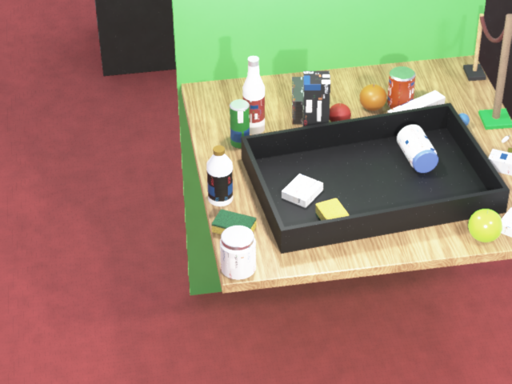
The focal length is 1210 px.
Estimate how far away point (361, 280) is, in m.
4.160
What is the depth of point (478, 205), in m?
3.051
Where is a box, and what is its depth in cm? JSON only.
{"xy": [302, 190], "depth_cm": 312.8}
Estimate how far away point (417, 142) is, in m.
3.205
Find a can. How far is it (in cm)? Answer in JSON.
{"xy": [401, 86], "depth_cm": 338.9}
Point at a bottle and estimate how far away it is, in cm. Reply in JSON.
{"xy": [254, 96], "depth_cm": 328.5}
